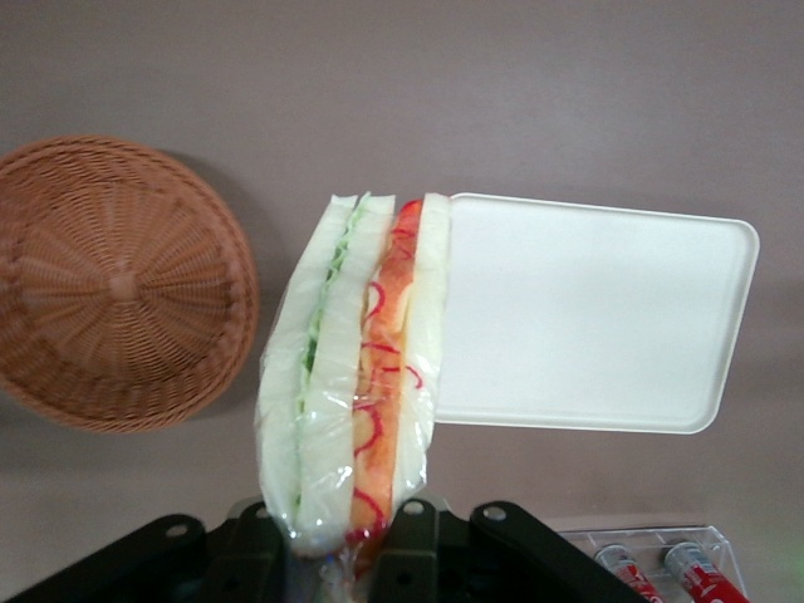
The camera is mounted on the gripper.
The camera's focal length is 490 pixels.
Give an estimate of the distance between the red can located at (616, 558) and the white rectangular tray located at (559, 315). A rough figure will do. 347mm
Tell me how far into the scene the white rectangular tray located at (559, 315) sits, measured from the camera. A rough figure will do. Approximately 570mm.
